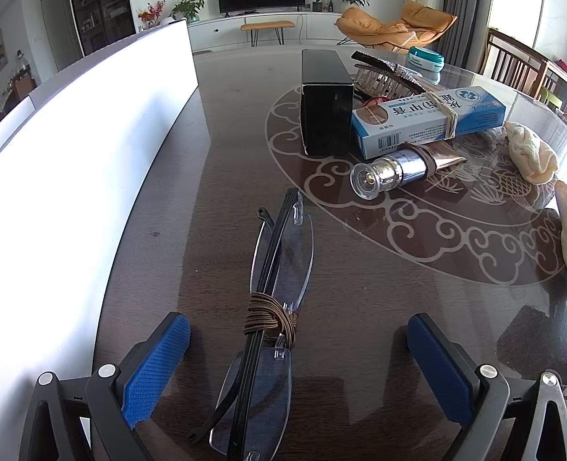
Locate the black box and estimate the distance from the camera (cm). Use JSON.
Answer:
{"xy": [326, 114], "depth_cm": 16.1}

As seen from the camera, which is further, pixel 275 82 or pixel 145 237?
pixel 275 82

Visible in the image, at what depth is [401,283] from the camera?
126mm

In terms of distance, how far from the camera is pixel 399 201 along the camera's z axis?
0.16m

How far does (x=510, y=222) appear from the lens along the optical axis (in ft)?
0.47

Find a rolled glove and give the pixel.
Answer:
(532, 152)

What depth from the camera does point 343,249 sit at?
0.463ft

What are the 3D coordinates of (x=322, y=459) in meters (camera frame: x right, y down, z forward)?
(0.015, 0.097, 0.077)

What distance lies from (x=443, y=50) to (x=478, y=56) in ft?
1.34

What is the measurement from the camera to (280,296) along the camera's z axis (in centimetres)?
12.7

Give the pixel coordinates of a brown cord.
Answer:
(270, 317)

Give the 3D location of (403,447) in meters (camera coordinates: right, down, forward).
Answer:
(0.052, 0.097, 0.075)

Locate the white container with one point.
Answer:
[72,169]

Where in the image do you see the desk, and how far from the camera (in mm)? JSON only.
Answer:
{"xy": [228, 161], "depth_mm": 196}

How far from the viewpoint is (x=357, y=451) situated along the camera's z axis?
0.08 m

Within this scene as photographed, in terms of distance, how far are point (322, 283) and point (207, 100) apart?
26.2 cm

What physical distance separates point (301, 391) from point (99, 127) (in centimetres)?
18.2

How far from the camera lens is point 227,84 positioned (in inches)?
12.05

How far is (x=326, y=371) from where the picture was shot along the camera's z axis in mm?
102

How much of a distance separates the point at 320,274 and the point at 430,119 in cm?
14.4

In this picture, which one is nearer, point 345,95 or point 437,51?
point 345,95

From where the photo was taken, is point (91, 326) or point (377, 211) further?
point (377, 211)
